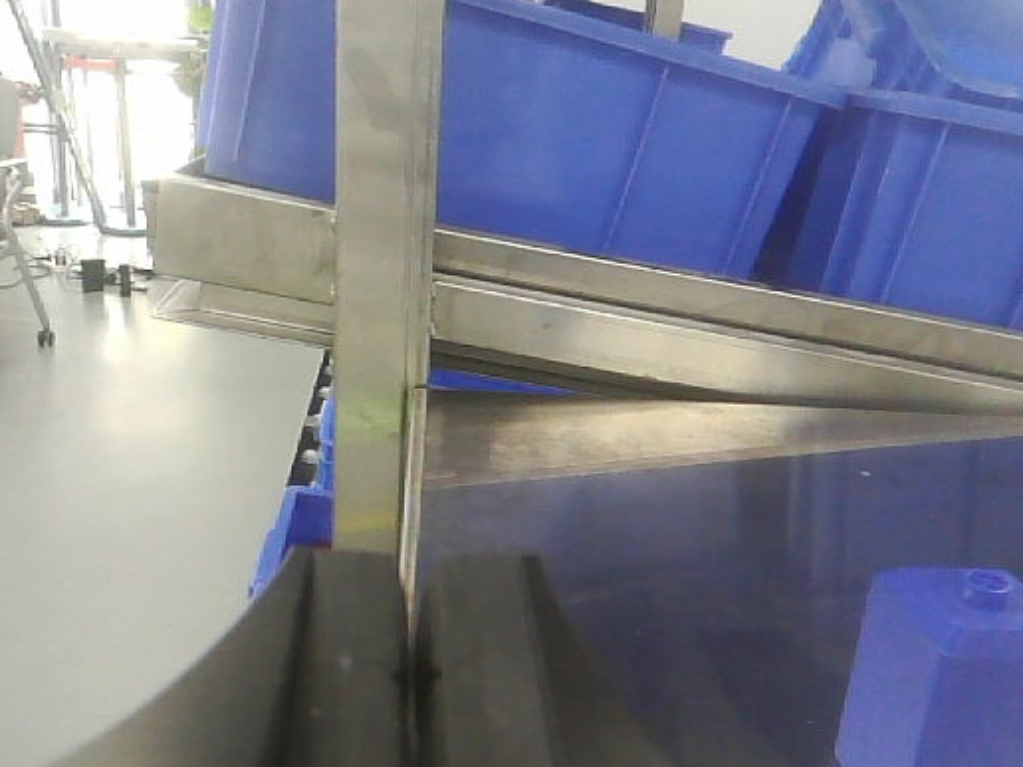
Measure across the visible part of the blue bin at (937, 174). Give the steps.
Actual size ≈ 14.2 cm
Opposite edges: (913, 308), (951, 101)
Size in the image = sqrt((951 - 913)^2 + (308 - 101)^2) = 210 px
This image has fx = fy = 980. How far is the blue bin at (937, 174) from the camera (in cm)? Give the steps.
Depth = focal length * actual size / size in the image = 980 * 14.2 / 210 = 66.3 cm
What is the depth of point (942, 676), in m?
0.269
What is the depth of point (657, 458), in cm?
55.8
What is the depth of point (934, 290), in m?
0.701
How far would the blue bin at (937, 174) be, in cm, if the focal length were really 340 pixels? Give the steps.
Depth = focal length * actual size / size in the image = 340 * 14.2 / 210 = 23.0 cm
